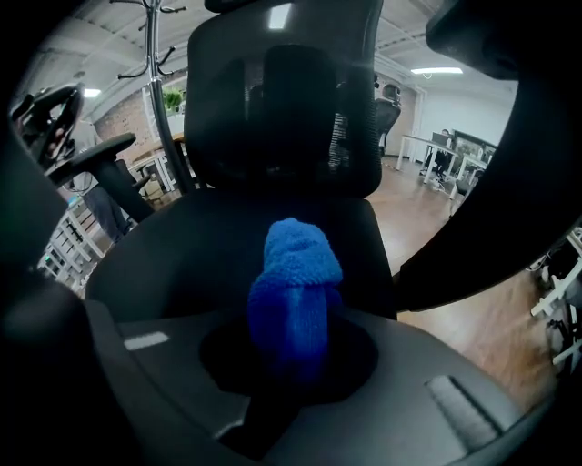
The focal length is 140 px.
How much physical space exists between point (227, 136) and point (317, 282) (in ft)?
1.055

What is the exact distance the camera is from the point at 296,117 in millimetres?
199

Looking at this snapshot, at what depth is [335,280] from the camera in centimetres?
7.3

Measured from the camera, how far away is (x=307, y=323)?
0.061 meters

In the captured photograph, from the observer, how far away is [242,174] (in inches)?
11.85

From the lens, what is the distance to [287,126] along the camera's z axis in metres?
0.213

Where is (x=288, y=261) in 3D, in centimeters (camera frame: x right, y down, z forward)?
(-0.2, 1.6, 7.1)

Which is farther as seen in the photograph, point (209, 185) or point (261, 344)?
point (209, 185)

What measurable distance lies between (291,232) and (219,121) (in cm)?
30.1

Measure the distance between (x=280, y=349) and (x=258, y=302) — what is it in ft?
0.090

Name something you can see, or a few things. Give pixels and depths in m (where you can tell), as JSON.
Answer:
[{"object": "backrest", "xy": [281, 99]}, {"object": "seat", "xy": [201, 246]}, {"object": "cloth", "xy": [296, 283], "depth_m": 0.064}]

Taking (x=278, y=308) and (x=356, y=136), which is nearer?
(x=278, y=308)

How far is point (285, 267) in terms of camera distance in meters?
0.069

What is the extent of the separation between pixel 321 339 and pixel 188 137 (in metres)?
0.444

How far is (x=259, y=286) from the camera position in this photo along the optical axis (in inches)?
2.67

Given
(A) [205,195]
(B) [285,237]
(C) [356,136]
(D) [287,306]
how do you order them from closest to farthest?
(D) [287,306]
(B) [285,237]
(C) [356,136]
(A) [205,195]

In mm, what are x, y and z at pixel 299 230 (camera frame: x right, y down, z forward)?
(5, 0, 90)

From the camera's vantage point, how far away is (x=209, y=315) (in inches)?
2.44
